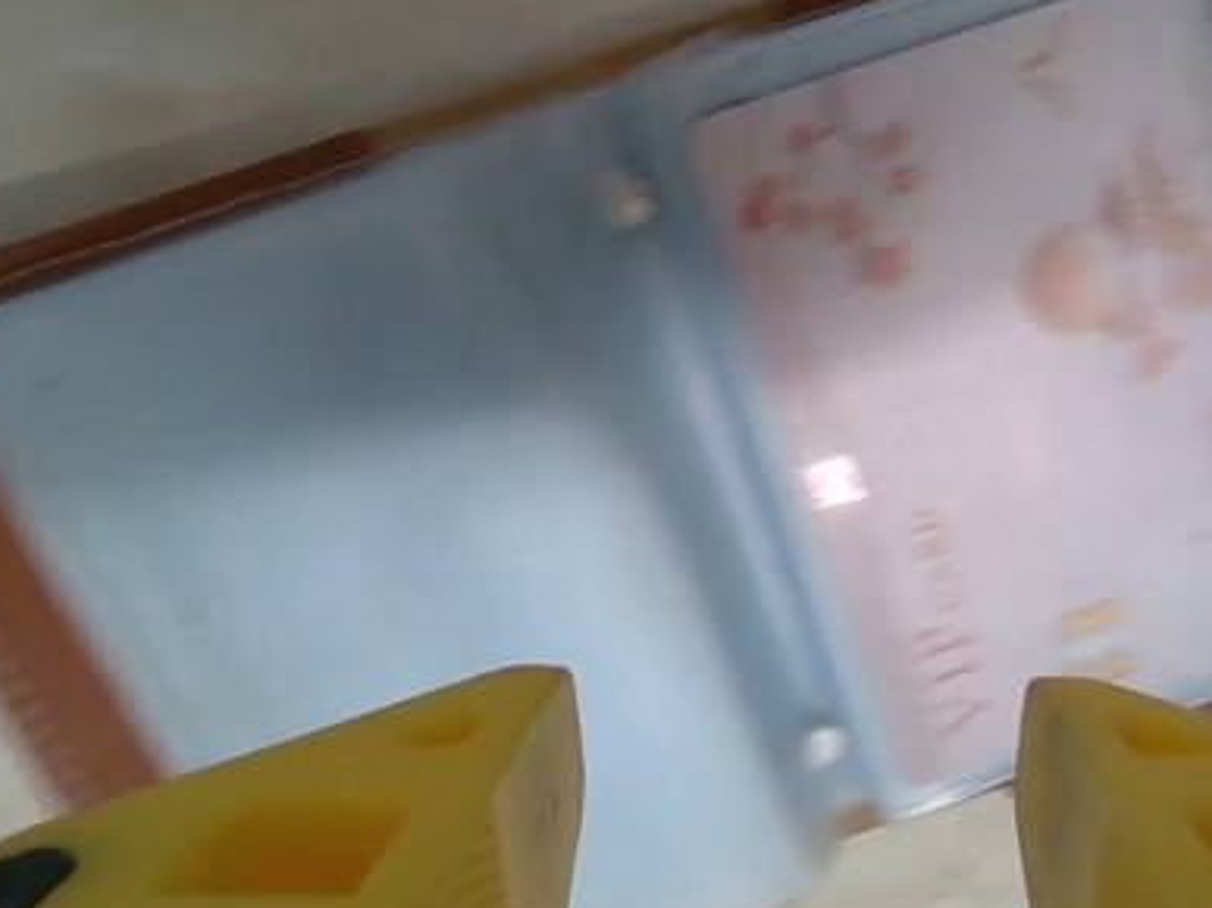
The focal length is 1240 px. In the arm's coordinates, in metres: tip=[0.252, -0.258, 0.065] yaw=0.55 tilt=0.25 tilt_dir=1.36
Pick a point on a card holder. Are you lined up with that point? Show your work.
Card holder: at (862, 352)
Spot straight below the gripper: (731, 493)
Gap right in the image ≈ 0.014 m
Gap up in the image ≈ 0.016 m
Image right, in the arm's axes = (cos(yaw), sin(yaw)) = (cos(0.55), sin(0.55)) = (0.853, 0.523)
Image up, in the arm's axes = (-sin(yaw), cos(yaw)) = (-0.523, 0.853)
Move = gap right × image right + gap up × image up = 0.014 × (0.853, 0.523) + 0.016 × (-0.523, 0.853) = (0.004, 0.021) m
Goal = tip + move = (0.252, -0.258) + (0.004, 0.021) = (0.256, -0.237) m
Distance to move = √(0.004² + 0.021²) = 0.021 m
Lined up (within 0.02 m)? 0.021 ≥ 0.02, so no
